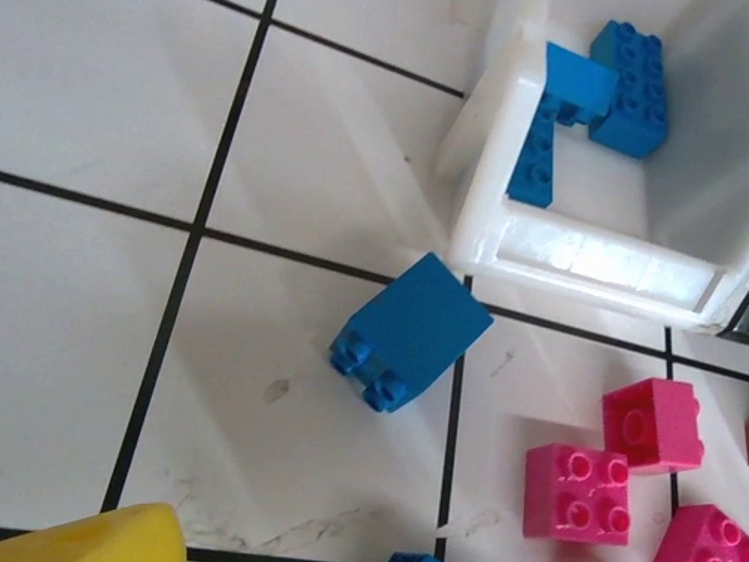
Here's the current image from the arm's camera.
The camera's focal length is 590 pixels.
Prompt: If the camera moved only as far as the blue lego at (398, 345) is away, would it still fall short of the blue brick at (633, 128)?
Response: yes

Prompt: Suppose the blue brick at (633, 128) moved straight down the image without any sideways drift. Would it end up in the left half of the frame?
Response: no

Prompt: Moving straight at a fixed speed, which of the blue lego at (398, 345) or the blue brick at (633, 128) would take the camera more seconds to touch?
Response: the blue brick

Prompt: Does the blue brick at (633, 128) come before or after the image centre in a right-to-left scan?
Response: before

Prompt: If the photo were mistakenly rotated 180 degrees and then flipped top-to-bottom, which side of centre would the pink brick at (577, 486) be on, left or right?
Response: left

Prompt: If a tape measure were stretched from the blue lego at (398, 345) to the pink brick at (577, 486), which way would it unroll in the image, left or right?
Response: right

